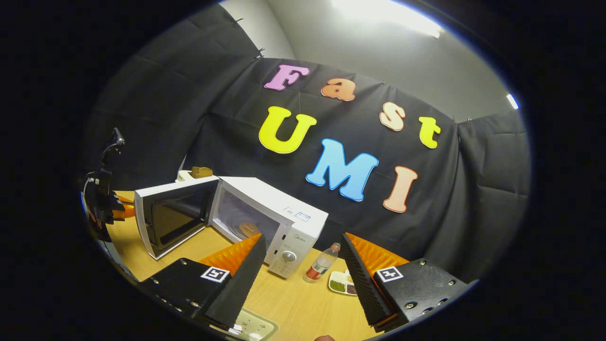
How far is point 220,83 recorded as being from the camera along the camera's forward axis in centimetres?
93.5

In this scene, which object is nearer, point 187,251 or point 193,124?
point 187,251

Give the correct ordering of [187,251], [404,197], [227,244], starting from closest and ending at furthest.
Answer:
[187,251]
[227,244]
[404,197]

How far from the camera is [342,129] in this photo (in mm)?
822

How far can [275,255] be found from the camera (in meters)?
0.41

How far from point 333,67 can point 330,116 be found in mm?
527

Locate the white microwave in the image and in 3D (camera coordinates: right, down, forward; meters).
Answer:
[284, 215], at (-0.053, 0.136, 0.415)

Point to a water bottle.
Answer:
[322, 265]

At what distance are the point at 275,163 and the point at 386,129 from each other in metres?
0.70

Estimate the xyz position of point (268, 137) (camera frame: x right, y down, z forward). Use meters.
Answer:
(-0.214, -0.253, 0.900)

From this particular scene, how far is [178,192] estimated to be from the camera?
31.8 centimetres

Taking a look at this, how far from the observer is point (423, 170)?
68.3cm

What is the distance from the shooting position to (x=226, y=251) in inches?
3.90

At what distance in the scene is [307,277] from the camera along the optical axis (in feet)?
1.38

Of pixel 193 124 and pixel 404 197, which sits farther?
pixel 193 124

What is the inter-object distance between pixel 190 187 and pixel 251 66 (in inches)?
51.79

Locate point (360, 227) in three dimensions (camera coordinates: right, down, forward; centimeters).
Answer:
(31.9, 33.5, 74.4)

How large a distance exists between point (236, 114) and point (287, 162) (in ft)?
1.93

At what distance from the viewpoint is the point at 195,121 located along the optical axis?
881 mm
